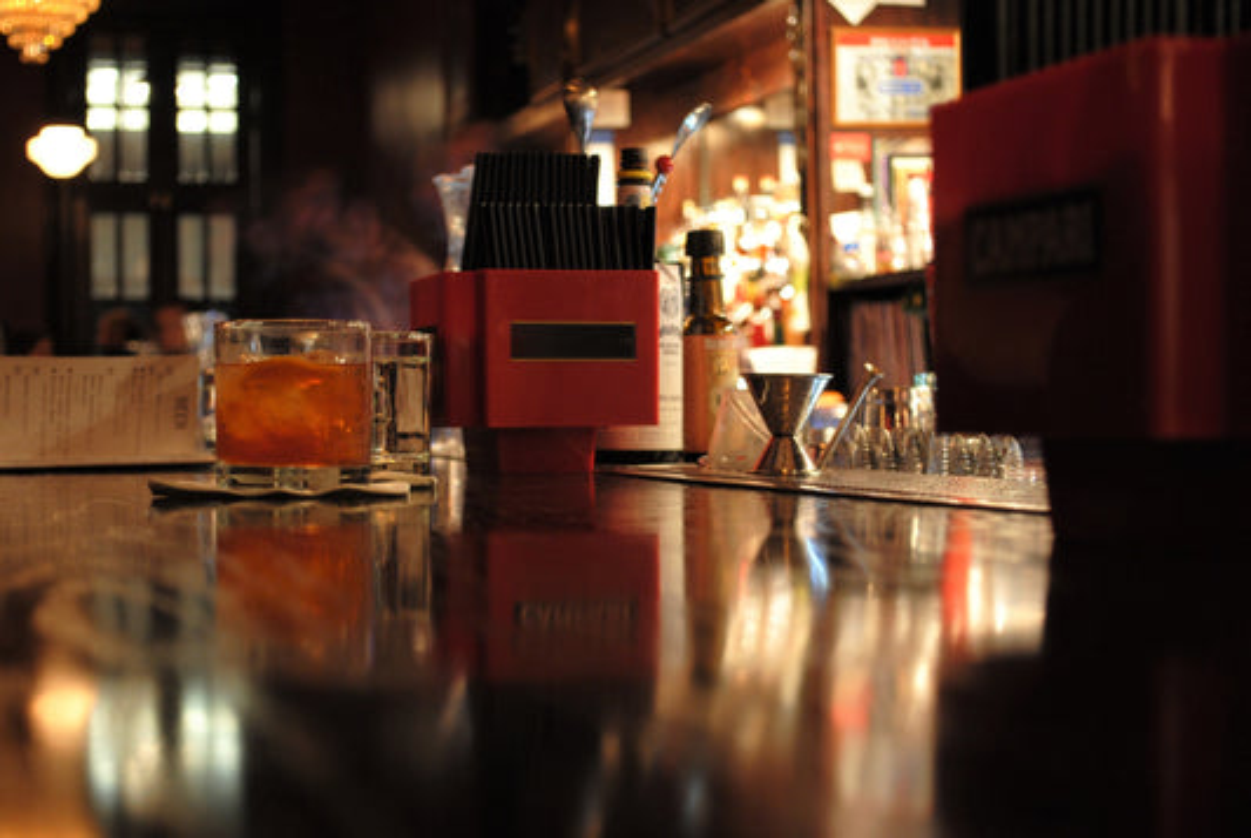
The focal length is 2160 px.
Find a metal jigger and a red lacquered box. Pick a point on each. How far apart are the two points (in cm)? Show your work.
Metal jigger: pixel (785, 419), depth: about 168.0 cm
Red lacquered box: pixel (541, 357), depth: about 180.8 cm
Offset in the image plane: about 20.1 cm
Depth offset = 180.8 - 168.0 = 12.8 cm
Distance = sqrt(offset in the image plane^2 + depth offset^2) = sqrt(20.1^2 + 12.8^2) = 23.8 cm
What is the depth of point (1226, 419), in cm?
108.4
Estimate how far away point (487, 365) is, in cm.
179.5
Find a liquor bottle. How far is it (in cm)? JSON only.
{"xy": [705, 343], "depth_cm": 194.0}
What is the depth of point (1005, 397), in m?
1.143
